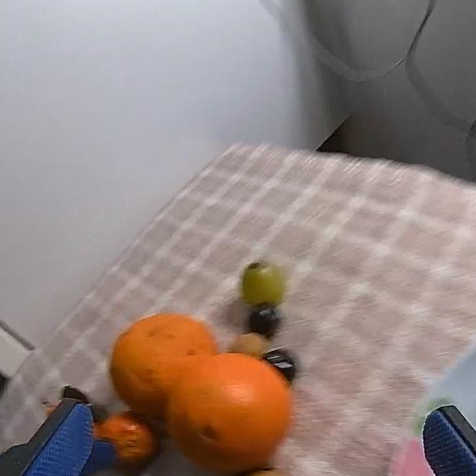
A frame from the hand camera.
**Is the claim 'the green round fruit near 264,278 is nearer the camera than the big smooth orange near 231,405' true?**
No

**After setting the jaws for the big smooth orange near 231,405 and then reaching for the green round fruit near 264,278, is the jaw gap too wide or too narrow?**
Too wide

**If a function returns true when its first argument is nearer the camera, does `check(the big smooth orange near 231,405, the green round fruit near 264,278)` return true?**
Yes

